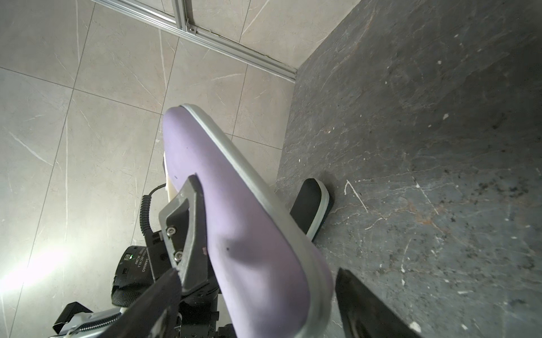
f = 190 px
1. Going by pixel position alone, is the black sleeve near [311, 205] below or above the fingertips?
Above.
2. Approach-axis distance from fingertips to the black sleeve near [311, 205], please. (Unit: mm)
~239 millimetres.
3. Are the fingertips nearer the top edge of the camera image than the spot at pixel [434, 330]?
Yes.
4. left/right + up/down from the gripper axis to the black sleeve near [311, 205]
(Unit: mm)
95 millimetres right, 135 millimetres down.
